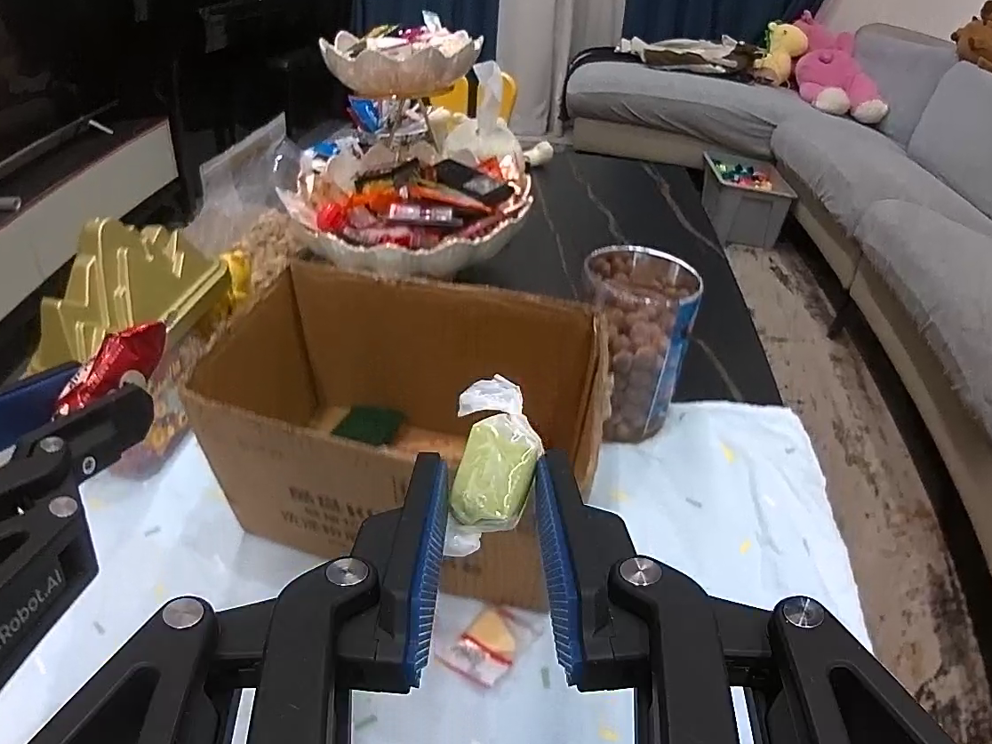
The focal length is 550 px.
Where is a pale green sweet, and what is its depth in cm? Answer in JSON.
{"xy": [490, 487], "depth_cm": 11.8}
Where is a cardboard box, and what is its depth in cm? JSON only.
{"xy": [327, 339], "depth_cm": 42.0}
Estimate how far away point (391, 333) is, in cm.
40.2
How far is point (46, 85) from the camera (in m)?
1.173
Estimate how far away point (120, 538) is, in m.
0.340
